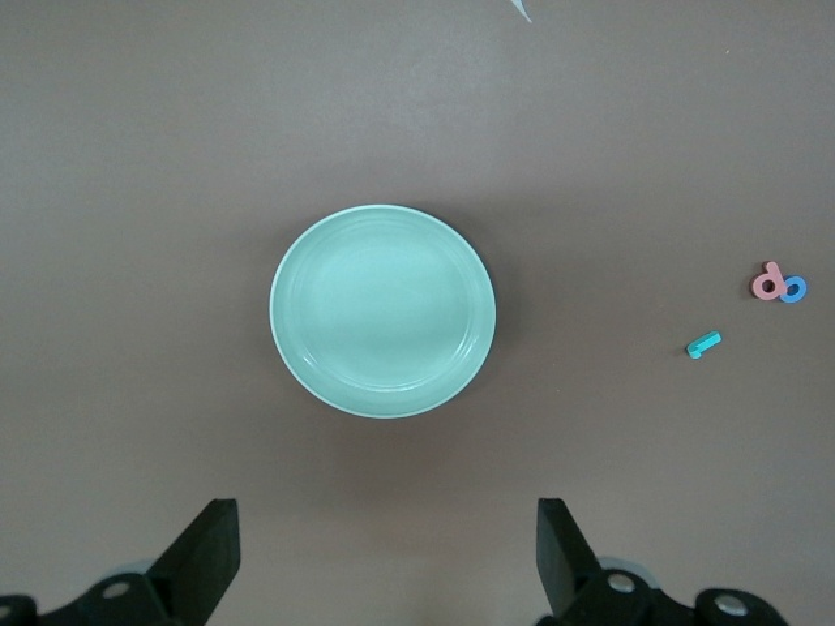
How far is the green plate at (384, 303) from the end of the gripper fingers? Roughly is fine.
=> 30 cm
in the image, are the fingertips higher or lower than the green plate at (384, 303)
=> lower
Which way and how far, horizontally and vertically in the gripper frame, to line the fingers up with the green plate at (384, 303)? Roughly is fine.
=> 2 cm to the left, 5 cm up
